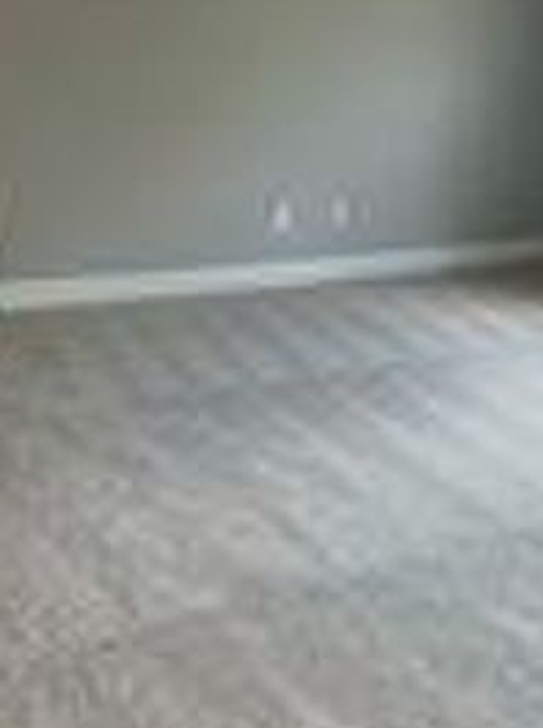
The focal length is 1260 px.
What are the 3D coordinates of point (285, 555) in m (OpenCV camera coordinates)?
(0.04, 0.53, 3.46)

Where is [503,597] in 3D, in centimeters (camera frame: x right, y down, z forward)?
(60, 60, 320)

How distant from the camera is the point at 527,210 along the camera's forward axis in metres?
6.64

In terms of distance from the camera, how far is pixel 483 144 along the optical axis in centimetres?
644

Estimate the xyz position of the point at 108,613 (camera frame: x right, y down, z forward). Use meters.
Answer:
(-0.41, 0.63, 3.18)

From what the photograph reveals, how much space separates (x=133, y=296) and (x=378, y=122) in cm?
146

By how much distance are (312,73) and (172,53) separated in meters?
0.67

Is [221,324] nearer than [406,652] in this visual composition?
No

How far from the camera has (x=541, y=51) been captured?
642 cm

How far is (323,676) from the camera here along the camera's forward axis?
2858 millimetres

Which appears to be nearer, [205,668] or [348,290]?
[205,668]

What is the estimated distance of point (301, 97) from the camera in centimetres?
605

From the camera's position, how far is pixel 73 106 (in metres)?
5.73

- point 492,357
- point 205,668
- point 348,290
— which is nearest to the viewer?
point 205,668

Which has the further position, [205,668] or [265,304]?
[265,304]

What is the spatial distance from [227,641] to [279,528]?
65cm

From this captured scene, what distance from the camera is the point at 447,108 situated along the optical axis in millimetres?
6312

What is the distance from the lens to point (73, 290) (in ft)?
19.5

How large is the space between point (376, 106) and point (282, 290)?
100cm

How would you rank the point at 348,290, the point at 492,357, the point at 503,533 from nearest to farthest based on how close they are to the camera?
the point at 503,533, the point at 492,357, the point at 348,290

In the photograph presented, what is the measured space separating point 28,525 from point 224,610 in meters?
0.79

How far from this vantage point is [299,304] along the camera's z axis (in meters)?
5.93

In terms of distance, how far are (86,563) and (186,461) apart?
75 cm
